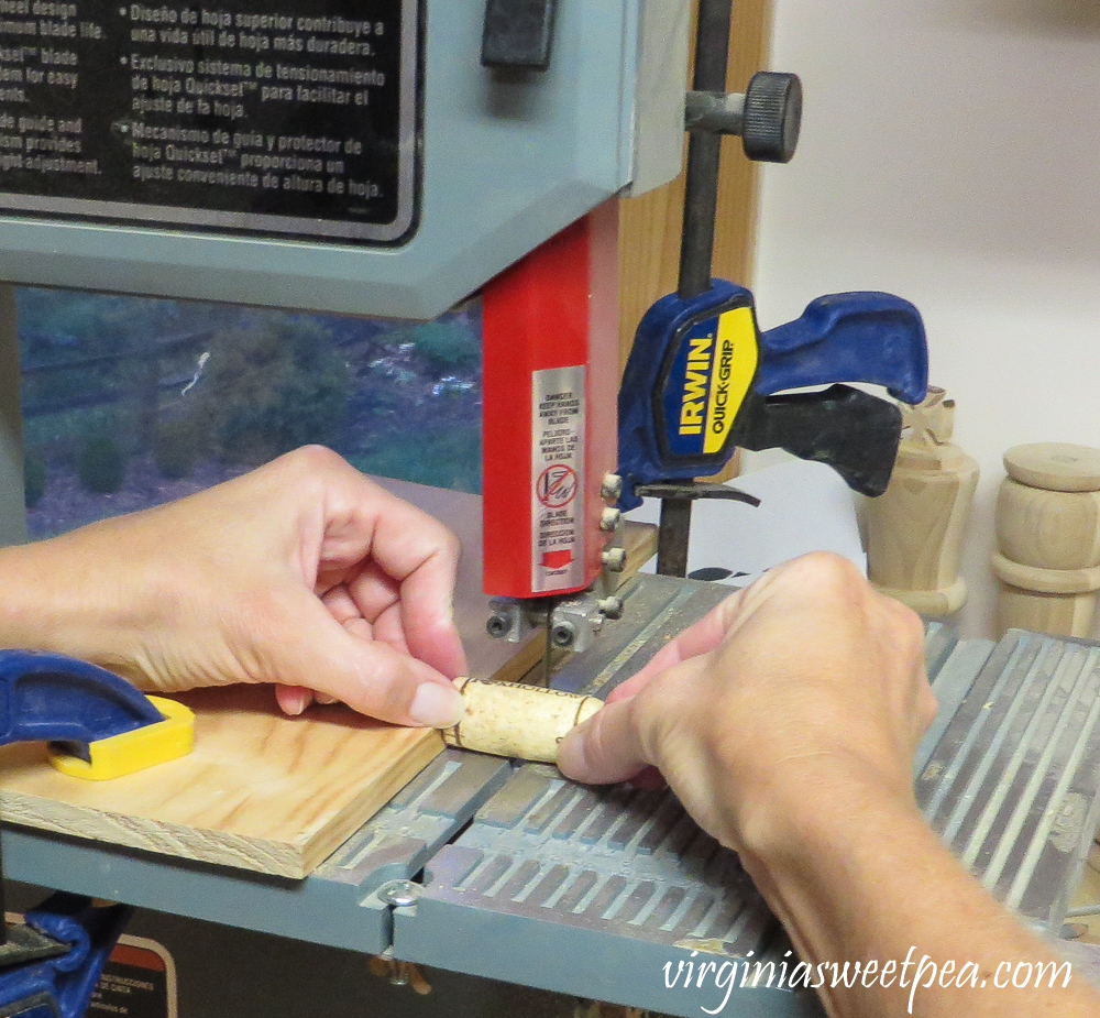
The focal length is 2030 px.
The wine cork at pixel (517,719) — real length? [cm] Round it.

about 5 centimeters

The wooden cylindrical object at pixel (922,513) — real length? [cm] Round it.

about 11 centimeters

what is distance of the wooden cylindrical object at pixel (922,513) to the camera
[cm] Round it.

about 105 centimeters

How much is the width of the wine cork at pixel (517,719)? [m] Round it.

about 0.02 meters

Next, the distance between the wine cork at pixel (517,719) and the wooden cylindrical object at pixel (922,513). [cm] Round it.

about 52 centimeters

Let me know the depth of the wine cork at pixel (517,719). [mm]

about 572 millimeters

